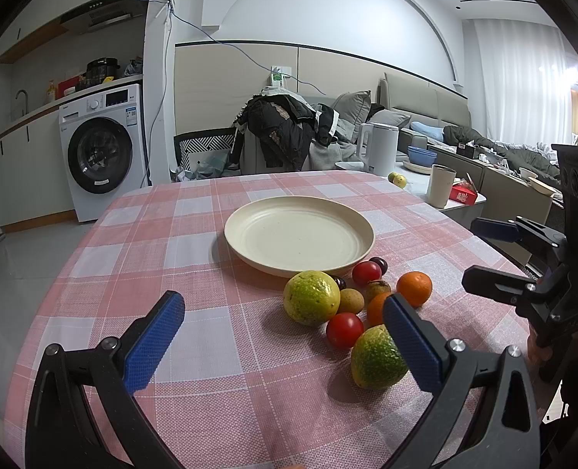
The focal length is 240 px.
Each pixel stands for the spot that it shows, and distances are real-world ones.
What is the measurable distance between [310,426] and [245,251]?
242mm

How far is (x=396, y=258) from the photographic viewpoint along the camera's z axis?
0.333m

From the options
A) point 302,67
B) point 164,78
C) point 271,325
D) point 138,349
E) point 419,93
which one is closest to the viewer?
point 138,349

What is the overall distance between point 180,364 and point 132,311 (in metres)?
0.098

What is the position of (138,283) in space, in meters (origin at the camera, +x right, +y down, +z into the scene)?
(-0.199, 0.067, 0.265)

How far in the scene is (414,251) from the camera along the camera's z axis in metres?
0.348

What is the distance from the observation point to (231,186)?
0.581m

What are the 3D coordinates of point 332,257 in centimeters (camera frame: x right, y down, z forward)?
(6.0, 3.3, 32.9)

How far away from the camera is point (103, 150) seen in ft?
3.806

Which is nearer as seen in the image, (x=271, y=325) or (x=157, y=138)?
(x=271, y=325)

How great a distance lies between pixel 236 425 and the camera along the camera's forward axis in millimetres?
137

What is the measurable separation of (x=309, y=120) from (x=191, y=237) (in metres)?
1.336

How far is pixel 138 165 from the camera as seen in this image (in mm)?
1335

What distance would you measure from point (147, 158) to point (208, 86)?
0.821m

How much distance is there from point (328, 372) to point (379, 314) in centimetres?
7.6

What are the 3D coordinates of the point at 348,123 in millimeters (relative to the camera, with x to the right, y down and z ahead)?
(484, -883, 1704)

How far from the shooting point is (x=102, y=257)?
0.981 ft

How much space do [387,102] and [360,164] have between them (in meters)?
1.511

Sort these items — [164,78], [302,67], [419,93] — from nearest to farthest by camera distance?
[164,78]
[302,67]
[419,93]

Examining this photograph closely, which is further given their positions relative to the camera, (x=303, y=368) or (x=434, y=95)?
(x=434, y=95)

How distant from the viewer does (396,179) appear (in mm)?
924

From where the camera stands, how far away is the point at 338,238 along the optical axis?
1.211 feet
